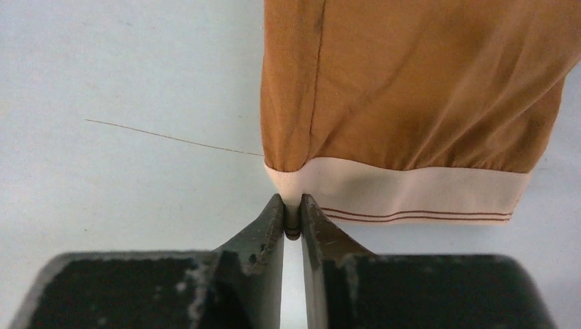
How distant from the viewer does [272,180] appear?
0.140 meters

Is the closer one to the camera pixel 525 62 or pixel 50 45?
pixel 50 45

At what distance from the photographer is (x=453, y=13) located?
0.439 ft

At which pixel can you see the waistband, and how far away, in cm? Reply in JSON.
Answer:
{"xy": [411, 188], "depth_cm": 16.3}

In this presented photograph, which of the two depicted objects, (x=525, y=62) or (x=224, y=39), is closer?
(x=224, y=39)

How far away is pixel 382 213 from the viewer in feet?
0.547

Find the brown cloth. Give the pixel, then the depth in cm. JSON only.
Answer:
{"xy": [411, 89], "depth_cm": 14.3}

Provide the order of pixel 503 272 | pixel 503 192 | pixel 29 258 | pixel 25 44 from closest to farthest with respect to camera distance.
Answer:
1. pixel 503 272
2. pixel 25 44
3. pixel 29 258
4. pixel 503 192

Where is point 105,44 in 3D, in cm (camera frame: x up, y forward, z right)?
(4.7, 11.4, -7.3)

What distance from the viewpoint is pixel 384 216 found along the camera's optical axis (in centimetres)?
16.8

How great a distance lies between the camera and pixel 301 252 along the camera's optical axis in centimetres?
16.4

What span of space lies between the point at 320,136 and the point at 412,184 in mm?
61

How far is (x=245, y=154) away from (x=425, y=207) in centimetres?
10.9

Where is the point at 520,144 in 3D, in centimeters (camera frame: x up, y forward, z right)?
(1.2, 16.7, 13.0)

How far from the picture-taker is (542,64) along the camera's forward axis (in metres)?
0.149

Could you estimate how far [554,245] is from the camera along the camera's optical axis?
0.706 ft

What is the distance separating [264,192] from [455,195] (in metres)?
0.111

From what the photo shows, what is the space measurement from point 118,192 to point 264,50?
9.1 cm

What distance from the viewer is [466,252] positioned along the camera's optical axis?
19.6 cm
